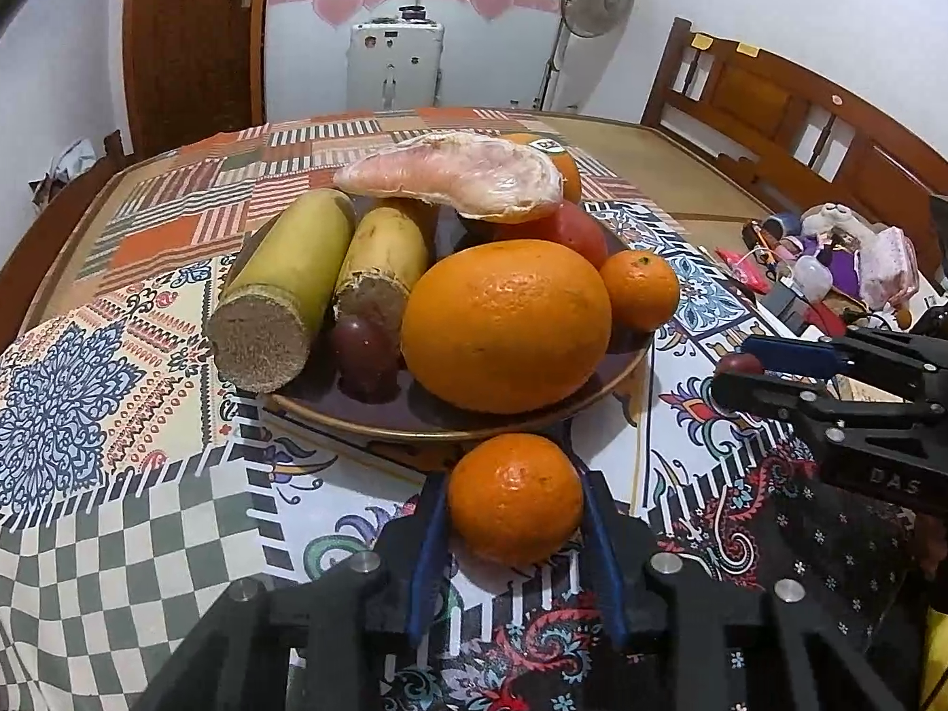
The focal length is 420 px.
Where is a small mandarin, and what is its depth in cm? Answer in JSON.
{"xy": [516, 497], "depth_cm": 9.8}
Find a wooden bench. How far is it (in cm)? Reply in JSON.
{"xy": [790, 110], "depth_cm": 89.6}
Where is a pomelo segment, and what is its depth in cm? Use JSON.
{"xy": [457, 175], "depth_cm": 14.3}
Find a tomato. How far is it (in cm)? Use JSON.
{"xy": [572, 229], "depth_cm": 15.3}
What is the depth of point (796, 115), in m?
0.885
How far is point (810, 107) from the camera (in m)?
0.838
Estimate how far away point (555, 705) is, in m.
0.089
